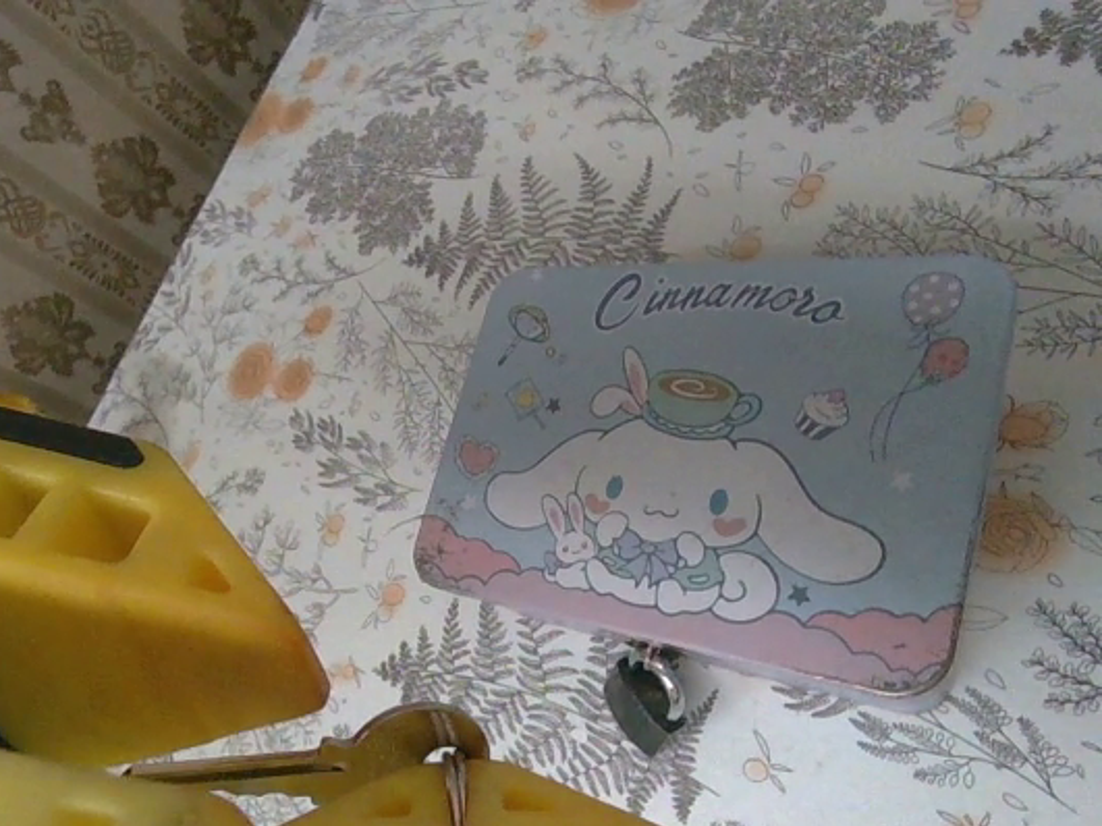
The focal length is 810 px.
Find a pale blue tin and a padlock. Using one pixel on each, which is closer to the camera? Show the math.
Pale blue tin: at (719, 445), depth ≈ 25.3 cm
Padlock: at (644, 700), depth ≈ 28.8 cm
Comparison: 25.3 < 28.8
Closer to the camera: pale blue tin
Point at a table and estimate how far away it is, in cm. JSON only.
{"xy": [399, 312], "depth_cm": 45.5}
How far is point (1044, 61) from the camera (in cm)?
30.9
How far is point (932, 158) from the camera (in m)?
0.320
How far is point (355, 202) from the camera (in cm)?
50.7
